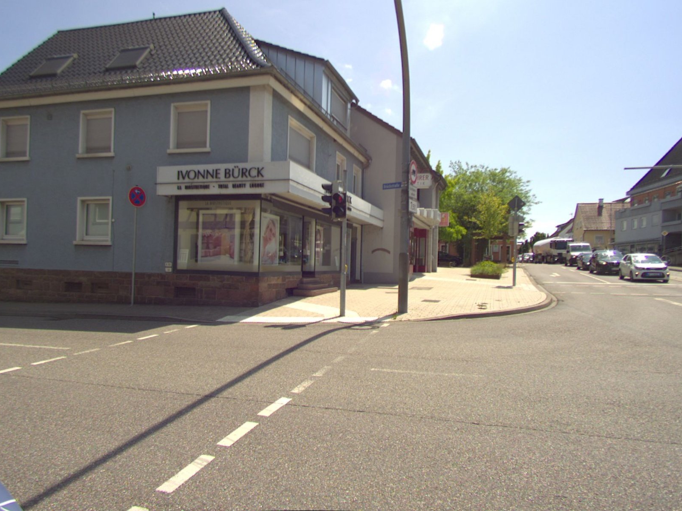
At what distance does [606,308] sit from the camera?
13.0 metres

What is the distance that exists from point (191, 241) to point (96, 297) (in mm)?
3356

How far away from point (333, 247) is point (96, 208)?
9201 millimetres

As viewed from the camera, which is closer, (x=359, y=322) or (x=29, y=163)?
(x=359, y=322)

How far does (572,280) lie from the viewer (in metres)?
25.6

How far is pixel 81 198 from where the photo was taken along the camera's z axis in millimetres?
12885

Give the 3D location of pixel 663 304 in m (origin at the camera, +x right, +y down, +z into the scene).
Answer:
(10.09, 1.49, 14.18)

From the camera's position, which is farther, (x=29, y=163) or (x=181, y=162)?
(x=29, y=163)

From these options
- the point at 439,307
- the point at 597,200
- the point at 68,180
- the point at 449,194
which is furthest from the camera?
the point at 597,200

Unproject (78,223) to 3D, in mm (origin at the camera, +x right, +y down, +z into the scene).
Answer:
(-8327, -983, 12915)

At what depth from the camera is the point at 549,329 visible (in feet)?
30.0

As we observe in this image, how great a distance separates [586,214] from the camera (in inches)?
2968

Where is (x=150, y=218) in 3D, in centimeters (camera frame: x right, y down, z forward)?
(-572, -107, 1236)

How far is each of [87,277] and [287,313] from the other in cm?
690

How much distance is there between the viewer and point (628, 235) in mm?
58495

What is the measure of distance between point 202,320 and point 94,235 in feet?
19.6

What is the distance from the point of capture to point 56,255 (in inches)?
513

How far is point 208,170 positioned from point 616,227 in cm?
6510

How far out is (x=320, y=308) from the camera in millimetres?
11516

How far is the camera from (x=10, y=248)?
13427 millimetres

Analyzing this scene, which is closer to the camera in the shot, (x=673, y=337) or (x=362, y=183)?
(x=673, y=337)

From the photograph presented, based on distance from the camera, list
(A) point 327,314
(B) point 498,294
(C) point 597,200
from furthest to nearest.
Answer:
(C) point 597,200 > (B) point 498,294 > (A) point 327,314

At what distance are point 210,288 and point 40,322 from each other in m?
4.15
